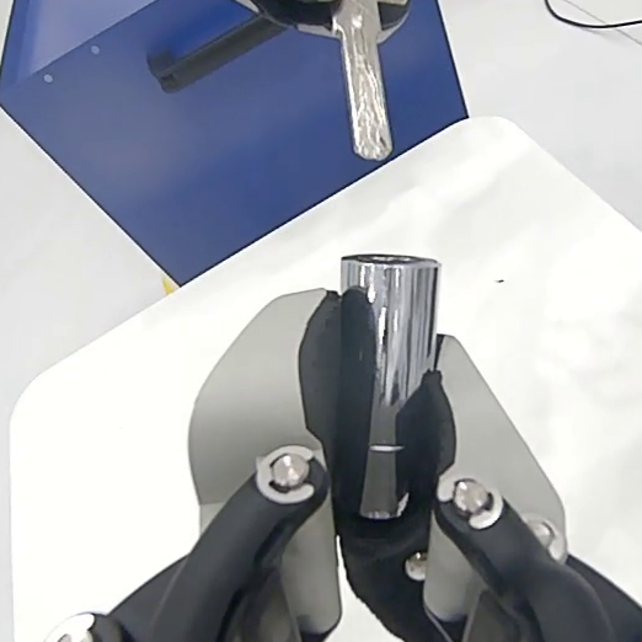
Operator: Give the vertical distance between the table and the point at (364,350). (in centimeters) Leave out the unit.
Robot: 30.0
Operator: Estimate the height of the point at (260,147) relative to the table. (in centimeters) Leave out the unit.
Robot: 5.4
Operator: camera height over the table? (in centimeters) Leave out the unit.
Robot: 38.6
